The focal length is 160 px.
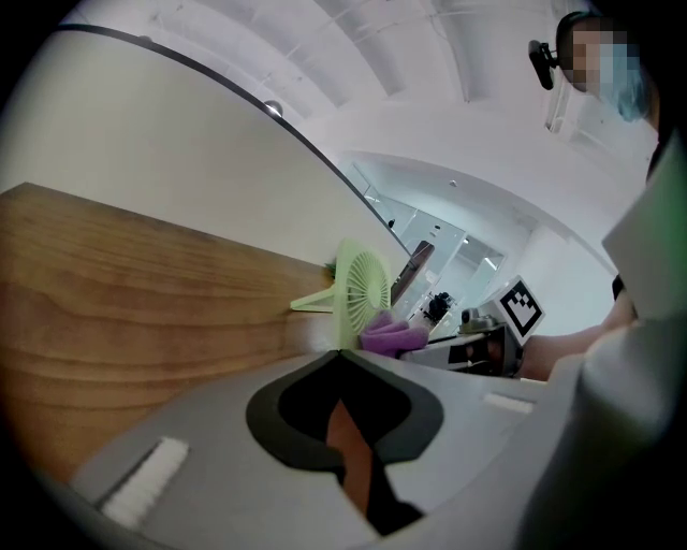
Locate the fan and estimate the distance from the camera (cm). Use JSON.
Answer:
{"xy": [361, 292], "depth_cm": 19.2}

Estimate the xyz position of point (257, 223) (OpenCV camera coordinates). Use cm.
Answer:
(-18.0, -10.5, 32.4)

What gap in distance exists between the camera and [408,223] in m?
3.62

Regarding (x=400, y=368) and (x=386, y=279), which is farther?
(x=386, y=279)

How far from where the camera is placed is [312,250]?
1.559 ft

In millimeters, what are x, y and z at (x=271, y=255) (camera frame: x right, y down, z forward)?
(-162, -40, 365)

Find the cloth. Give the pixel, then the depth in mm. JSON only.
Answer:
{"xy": [392, 335], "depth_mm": 158}

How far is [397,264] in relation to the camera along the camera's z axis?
1.00 metres

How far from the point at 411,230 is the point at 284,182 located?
12.410 ft

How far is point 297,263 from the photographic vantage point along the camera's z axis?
1.402 feet

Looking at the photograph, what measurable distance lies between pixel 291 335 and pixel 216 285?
0.11 metres

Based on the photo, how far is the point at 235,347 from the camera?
0.12 m

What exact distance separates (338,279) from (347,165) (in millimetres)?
3856

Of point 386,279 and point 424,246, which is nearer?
point 386,279

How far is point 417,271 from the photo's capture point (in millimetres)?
1646

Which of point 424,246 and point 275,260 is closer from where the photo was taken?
point 275,260

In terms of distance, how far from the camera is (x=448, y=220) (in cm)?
298.7

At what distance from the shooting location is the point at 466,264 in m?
2.92

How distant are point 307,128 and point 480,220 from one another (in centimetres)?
475.2
